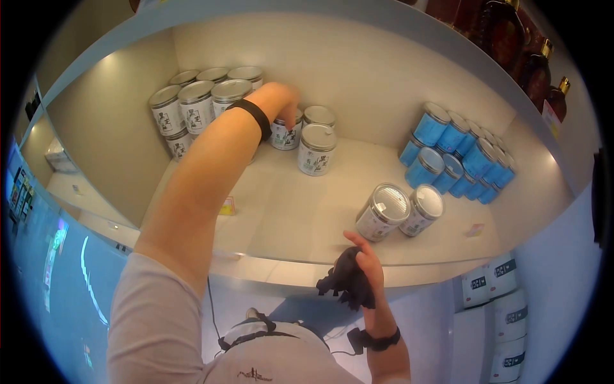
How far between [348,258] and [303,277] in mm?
449

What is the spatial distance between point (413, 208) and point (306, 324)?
53.56 inches

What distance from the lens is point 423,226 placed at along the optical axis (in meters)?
0.37

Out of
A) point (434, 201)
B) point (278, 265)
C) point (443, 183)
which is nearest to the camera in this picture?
point (434, 201)

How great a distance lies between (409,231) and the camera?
399mm

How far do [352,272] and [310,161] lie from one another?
254 mm

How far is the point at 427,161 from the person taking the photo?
0.43m

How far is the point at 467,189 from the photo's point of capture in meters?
0.47

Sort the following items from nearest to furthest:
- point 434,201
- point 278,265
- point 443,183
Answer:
point 434,201
point 443,183
point 278,265

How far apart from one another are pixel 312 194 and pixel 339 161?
0.425 feet

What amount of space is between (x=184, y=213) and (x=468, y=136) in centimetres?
66.8

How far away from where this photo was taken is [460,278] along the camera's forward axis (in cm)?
143.1

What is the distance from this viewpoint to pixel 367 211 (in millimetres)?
360

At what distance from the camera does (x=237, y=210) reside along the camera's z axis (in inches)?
16.00

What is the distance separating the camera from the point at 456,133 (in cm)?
40.6

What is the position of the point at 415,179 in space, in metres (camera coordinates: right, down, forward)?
(0.291, -0.053, 0.474)

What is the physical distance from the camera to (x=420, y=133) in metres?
0.44

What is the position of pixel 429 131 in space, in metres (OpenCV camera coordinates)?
(0.319, -0.177, 0.420)

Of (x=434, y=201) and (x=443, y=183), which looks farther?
(x=443, y=183)

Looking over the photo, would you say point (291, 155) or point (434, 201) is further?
point (291, 155)

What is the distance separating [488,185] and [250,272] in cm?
87.3

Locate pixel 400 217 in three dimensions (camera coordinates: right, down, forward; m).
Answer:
(0.171, 0.033, 0.333)
